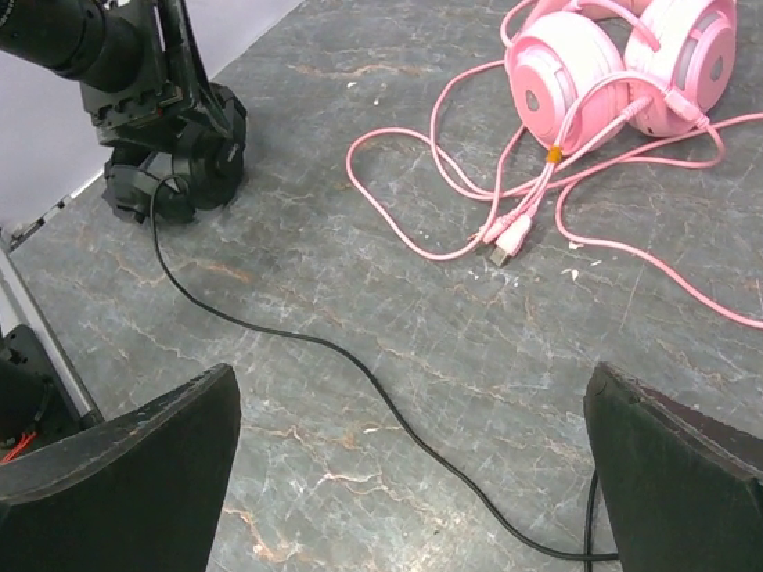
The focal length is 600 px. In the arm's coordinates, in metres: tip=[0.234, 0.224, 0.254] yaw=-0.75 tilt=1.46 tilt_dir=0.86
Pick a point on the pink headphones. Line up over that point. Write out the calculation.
Pink headphones: at (565, 63)
Spot straight below the gripper: (537, 548)
Offset right in the image: about 0.063 m
Offset up in the image: about 0.292 m
Image right, in the arm's axes = (cos(yaw), sin(yaw)) = (cos(-0.75), sin(-0.75)) = (0.732, -0.682)
Image up, in the arm's axes = (-sin(yaw), cos(yaw)) = (0.682, 0.732)
Move = offset right * image right + offset up * image up = 0.063 * (0.732, -0.682) + 0.292 * (0.682, 0.732) = (0.245, 0.171) m
New position = tip + move = (0.234, 0.224) + (0.245, 0.171) = (0.479, 0.395) m
Distance to move = sqrt(0.245^2 + 0.171^2) = 0.299 m
Lined up before the move (within 0.02 m)? 0.299 >= 0.02, so no
